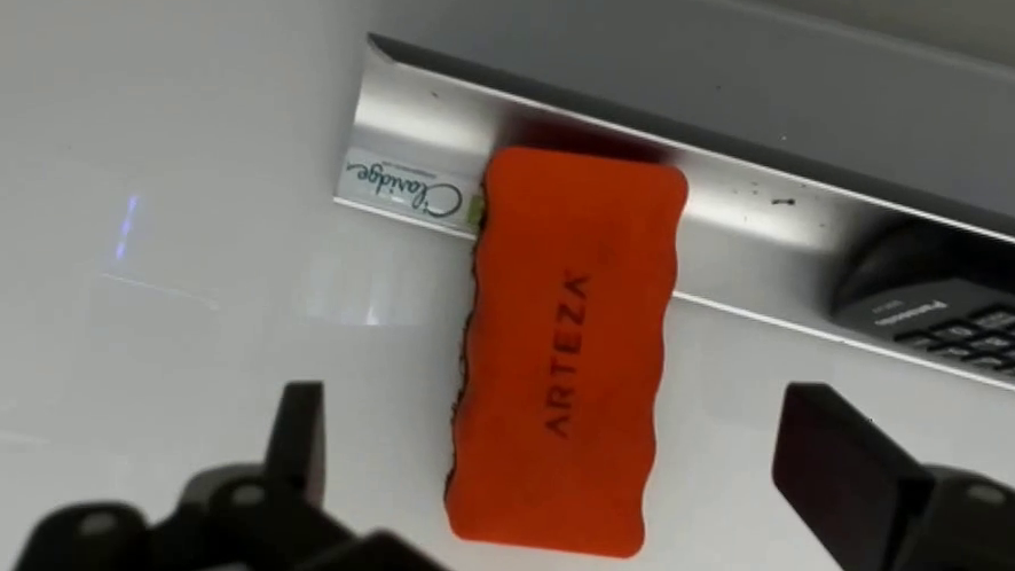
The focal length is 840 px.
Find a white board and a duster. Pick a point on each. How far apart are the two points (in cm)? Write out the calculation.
White board: at (30, 499), depth ≈ 29.3 cm
Duster: at (568, 350), depth ≈ 23.5 cm
Offset across the image ≈ 18.3 cm
Depth offset = 29.3 - 23.5 = 5.8 cm
Straight-line distance = √(offset across the image² + depth offset²) = √(18.3² + 5.8²) = 19.2 cm
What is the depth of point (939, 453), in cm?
28.9
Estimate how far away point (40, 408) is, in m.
0.29
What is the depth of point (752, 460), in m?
0.29
